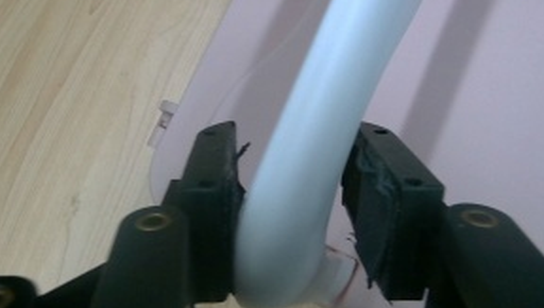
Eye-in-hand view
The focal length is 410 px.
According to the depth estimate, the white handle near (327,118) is eighty-nine millimetres from the camera.
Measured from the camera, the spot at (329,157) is ninety millimetres away.
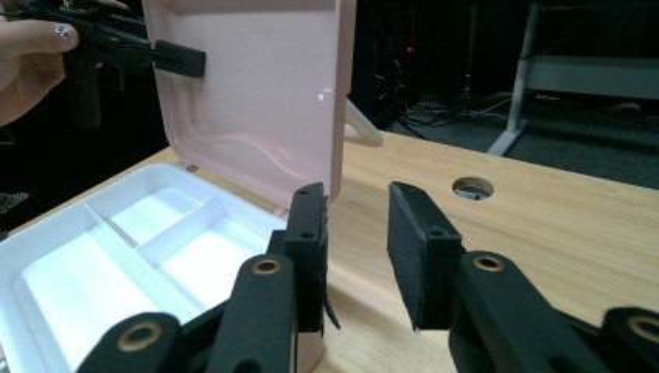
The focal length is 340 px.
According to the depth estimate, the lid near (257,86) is two hundred seventy-four millimetres from the camera.
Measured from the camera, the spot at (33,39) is two hundred fifty-two millimetres away.
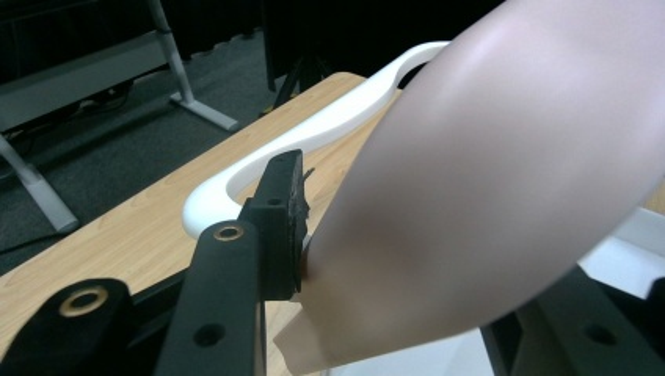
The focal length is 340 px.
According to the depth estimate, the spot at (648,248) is two hundred thirty-one millimetres from the camera.
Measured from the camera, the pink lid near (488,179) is fifty-two millimetres away.
